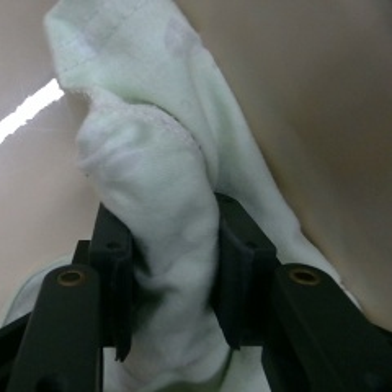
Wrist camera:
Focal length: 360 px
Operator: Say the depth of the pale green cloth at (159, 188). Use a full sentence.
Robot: From the viewpoint of this photo, the pale green cloth at (159, 188) is 85 mm away.
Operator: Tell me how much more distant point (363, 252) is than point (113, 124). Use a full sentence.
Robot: The difference in camera distance, point (363, 252) minus point (113, 124), is 65 mm.
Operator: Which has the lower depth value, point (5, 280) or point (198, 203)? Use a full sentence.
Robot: Out of point (5, 280) and point (198, 203), closest to the camera is point (198, 203).
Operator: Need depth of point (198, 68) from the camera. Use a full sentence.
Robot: In this image, the depth of point (198, 68) is roughly 102 mm.
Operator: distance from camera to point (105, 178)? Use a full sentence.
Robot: Point (105, 178) sits 85 mm from the camera.
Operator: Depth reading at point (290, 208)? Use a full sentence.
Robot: Relative to the camera, point (290, 208) sits at a depth of 123 mm.
